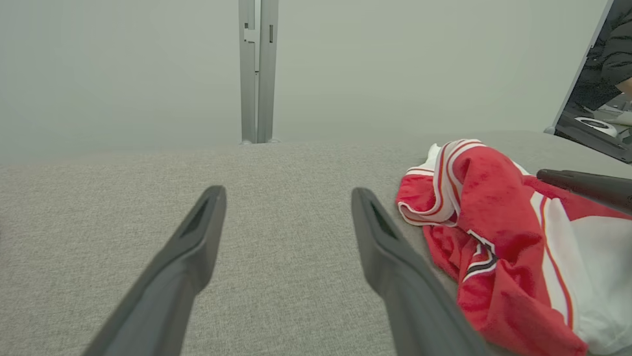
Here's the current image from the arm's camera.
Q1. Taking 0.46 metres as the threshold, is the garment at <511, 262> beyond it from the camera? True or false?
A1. False

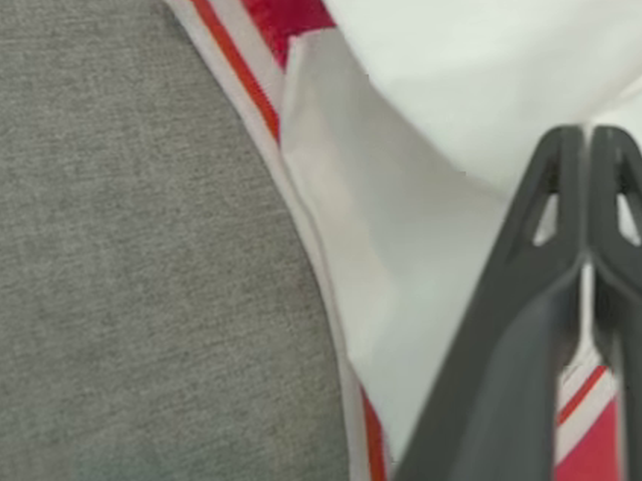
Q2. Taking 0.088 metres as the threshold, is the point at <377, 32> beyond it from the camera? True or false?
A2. True

